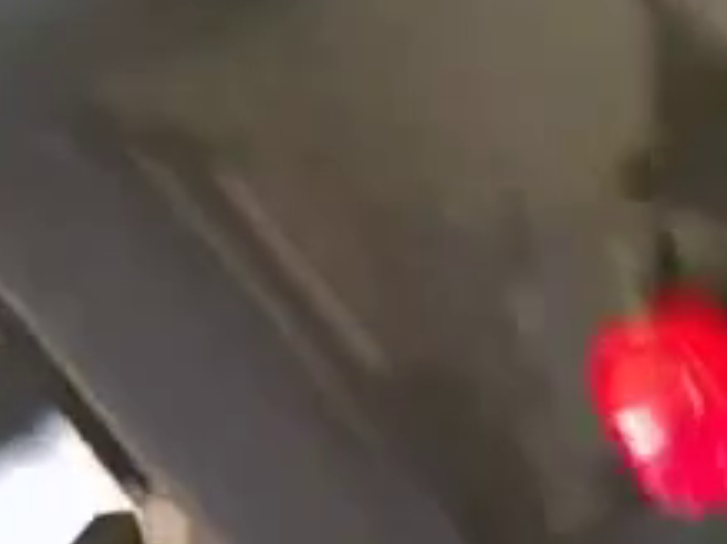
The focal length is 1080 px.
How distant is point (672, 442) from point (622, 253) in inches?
1.43

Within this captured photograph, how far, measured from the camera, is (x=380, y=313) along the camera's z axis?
226 mm

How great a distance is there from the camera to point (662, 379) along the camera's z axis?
7.68 inches

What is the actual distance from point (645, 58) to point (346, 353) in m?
0.08

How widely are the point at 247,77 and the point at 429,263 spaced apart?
0.05 metres

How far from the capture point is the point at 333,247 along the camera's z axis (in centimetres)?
22.5

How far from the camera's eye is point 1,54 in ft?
0.65

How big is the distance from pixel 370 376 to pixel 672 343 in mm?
61

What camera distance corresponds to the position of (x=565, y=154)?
0.670 ft

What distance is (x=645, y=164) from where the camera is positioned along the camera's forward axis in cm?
19.8

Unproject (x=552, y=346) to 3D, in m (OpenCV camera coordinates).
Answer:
(0.037, 0.015, 0.214)

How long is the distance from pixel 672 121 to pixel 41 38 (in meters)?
0.11

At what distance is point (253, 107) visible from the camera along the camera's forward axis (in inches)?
8.92

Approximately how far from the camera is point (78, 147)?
216mm

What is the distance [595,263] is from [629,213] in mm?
11

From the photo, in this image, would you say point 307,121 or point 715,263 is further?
point 307,121

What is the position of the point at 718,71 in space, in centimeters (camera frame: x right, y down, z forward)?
(5.9, -3.3, 18.8)

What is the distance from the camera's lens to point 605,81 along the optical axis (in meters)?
0.20

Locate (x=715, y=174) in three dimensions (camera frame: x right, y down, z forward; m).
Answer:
(0.061, -0.017, 0.192)
